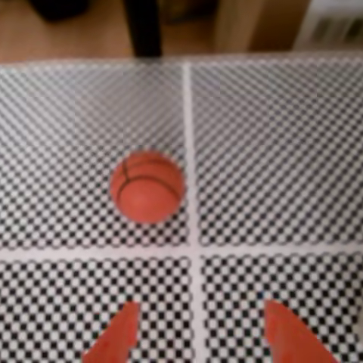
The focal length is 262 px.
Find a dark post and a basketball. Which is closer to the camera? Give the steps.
Dark post: at (143, 26), depth ≈ 26.2 cm
Basketball: at (148, 185), depth ≈ 18.6 cm
Comparison: 18.6 < 26.2
Answer: basketball
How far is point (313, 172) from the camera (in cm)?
24.8
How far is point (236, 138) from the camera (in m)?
0.259
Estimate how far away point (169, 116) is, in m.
0.268
